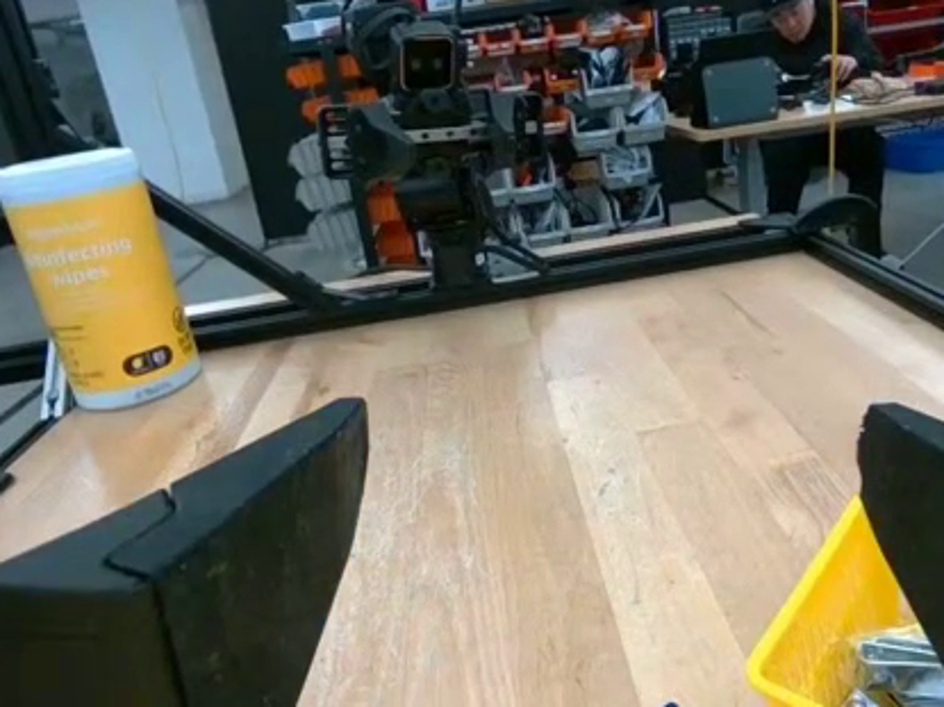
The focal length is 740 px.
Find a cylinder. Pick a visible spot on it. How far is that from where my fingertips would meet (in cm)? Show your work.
Where the fingertips would meet: at (608, 426), depth ≈ 10.9 cm
Cylinder: at (73, 196), depth ≈ 58.0 cm
Forward = object depth − fingertip depth = 58.0 − 10.9 = 47.1 cm
Right of the fingertips ≈ -37.8 cm
Down from the fingertips ≈ -10.2 cm
Total distance = √(forward² + right² + down²) = √(47.1² + (-37.8)² + (-10.2)²) = 61.2 cm
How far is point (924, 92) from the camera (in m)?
2.40
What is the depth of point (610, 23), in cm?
221.6
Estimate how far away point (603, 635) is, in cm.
31.9
